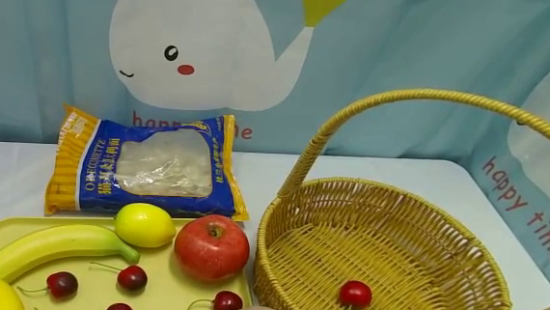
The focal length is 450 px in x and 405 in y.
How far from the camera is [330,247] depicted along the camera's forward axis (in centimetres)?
59.5

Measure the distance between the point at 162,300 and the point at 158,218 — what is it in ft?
0.335

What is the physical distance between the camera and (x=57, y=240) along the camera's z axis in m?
0.444

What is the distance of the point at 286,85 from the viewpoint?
644 millimetres

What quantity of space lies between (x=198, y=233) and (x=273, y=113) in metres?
0.271

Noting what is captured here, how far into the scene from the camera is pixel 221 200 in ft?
1.867

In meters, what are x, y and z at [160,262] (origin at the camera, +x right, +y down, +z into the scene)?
(-0.132, 0.141, 0.507)

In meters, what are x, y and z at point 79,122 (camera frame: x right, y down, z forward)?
(-0.259, -0.051, 0.571)

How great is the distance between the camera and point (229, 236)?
48.5 centimetres

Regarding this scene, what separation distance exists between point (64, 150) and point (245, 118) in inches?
10.63

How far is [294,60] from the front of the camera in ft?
2.017

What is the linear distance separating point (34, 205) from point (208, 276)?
247 millimetres

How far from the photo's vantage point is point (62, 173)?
0.512 meters

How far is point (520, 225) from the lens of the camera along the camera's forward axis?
0.722 meters

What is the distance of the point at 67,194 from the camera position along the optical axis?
0.508 m

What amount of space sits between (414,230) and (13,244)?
1.588 ft

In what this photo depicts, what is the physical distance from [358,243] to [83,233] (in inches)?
13.64

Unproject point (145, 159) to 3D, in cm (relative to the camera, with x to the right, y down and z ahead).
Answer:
(-16.5, 0.5, 56.2)
